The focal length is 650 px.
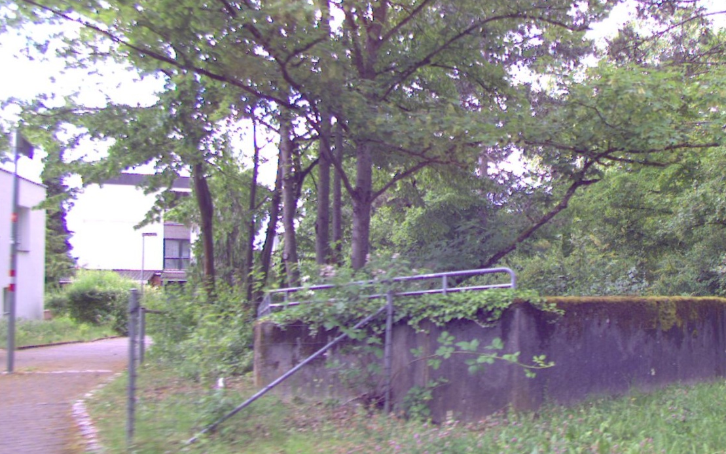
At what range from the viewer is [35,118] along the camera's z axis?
42.6 feet

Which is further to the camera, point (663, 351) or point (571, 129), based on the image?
point (571, 129)

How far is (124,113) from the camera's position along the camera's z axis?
13.6 m

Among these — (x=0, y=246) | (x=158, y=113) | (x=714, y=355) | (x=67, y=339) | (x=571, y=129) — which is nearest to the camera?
(x=714, y=355)

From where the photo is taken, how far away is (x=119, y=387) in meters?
7.44

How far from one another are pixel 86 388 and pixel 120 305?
733 inches

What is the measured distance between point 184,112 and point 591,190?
1346 cm

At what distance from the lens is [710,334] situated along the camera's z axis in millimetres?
7333

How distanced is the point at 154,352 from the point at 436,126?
6146 mm

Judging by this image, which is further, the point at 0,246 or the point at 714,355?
the point at 0,246

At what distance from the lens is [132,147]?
15.1 m

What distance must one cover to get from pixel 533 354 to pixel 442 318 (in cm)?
91

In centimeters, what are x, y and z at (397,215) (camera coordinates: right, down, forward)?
(144, -45, 2594)

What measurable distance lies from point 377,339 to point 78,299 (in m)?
21.1

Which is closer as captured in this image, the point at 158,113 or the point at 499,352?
the point at 499,352

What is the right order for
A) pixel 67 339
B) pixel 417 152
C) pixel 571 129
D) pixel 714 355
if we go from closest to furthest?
1. pixel 714 355
2. pixel 571 129
3. pixel 417 152
4. pixel 67 339

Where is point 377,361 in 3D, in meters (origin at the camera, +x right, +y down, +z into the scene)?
(0.14, 1.20, 5.98)

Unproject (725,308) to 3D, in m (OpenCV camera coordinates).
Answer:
(4.58, 0.97, 7.66)

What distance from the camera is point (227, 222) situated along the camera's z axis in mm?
19869

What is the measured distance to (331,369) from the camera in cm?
669

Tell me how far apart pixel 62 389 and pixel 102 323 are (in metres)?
16.2

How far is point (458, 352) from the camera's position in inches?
234

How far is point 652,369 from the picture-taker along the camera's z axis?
6.68 metres
